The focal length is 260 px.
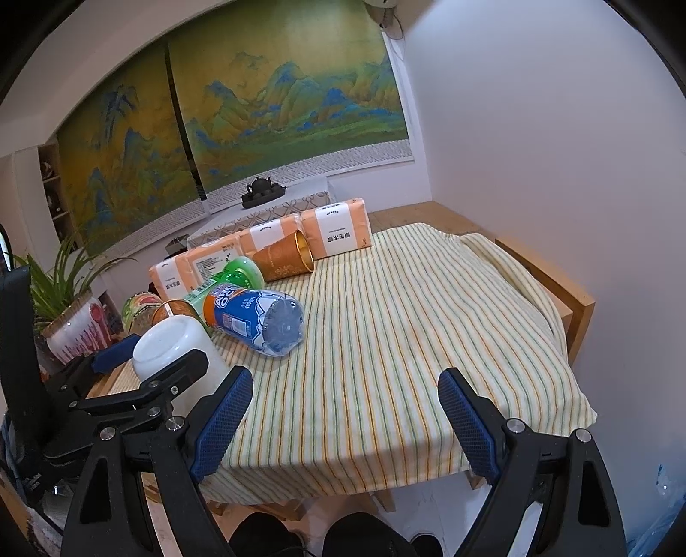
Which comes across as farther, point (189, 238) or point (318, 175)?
point (318, 175)

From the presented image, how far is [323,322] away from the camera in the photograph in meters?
0.304

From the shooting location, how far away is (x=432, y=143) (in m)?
1.394

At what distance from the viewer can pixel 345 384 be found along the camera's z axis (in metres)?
0.221

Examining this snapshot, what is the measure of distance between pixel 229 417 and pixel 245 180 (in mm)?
1828

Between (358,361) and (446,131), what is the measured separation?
1460 millimetres

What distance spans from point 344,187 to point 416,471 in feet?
5.719

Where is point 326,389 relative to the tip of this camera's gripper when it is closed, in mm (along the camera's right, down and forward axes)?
(-17, 43, 91)

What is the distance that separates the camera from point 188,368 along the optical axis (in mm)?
139

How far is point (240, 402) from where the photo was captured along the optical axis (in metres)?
0.099

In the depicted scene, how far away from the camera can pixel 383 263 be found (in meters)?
0.396

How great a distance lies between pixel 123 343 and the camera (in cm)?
16.9

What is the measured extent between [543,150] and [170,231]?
88.57 inches

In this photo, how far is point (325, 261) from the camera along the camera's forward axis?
45.3 cm

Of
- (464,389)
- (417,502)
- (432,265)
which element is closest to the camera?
(464,389)

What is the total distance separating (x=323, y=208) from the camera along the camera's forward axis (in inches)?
16.82

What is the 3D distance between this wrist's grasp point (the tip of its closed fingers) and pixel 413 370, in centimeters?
10.7

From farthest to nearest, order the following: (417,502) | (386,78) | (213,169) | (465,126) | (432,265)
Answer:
(213,169) > (386,78) > (465,126) > (417,502) > (432,265)

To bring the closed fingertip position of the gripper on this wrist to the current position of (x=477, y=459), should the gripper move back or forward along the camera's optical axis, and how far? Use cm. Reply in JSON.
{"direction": "back", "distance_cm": 6.2}

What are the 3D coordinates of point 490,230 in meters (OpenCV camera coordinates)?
(0.718, -0.331, 1.134)

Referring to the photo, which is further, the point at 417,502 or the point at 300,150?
the point at 300,150

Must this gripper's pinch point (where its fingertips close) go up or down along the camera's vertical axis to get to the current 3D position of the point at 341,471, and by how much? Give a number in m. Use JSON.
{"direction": "down", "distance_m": 0.095}

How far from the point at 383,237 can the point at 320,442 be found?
1.264ft

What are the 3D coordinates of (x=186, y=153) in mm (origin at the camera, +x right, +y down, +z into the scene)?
(-1092, -1000, 1393)

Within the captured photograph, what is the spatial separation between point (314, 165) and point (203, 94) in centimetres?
98.4

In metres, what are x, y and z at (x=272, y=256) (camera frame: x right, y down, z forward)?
(-0.111, -0.064, 0.396)

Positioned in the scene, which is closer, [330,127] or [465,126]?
[465,126]
